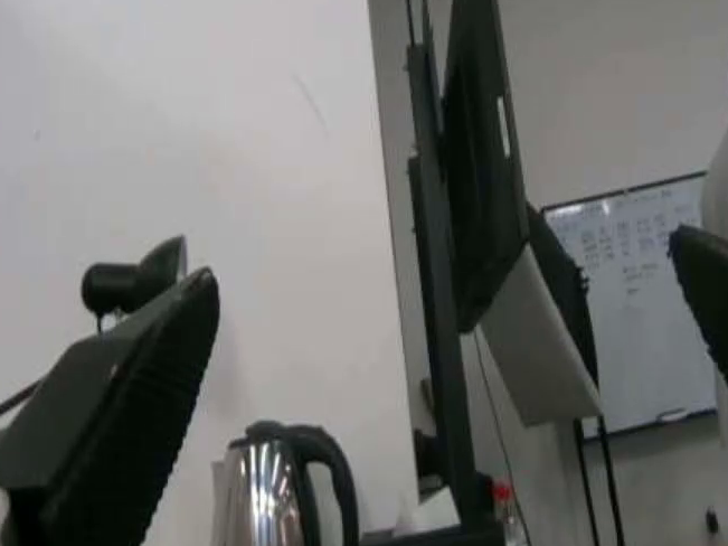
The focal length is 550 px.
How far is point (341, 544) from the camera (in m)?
0.888
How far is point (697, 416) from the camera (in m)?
2.762
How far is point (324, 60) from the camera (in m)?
1.073
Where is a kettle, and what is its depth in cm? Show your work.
Location: (279, 525)
Edges: (214, 516), (358, 516)
Span in the image = 358 - 214 = 144 px
Actual span ≈ 21.6 cm
Distance from the camera = focal length · actual span / span in the image = 550 · 21.6 / 144 = 82.5 cm
